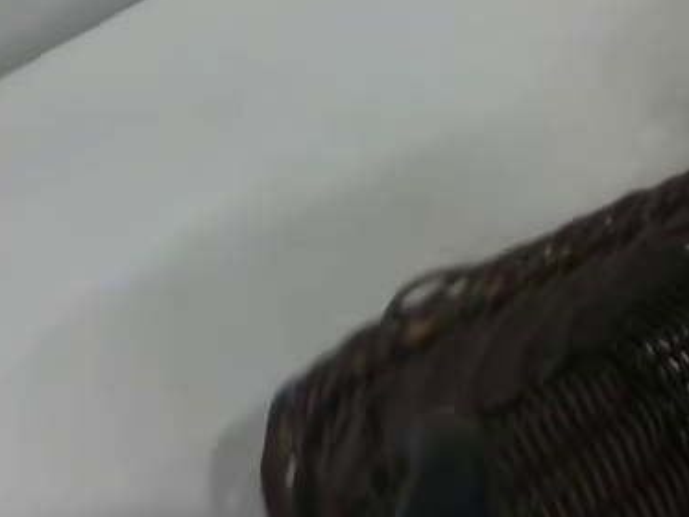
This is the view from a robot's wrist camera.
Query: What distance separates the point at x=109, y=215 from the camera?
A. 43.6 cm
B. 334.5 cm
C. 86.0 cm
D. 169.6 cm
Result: A
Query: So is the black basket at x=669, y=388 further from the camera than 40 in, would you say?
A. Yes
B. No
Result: B
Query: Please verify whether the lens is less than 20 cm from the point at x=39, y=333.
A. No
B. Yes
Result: A
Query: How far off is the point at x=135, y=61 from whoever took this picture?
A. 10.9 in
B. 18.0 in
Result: B
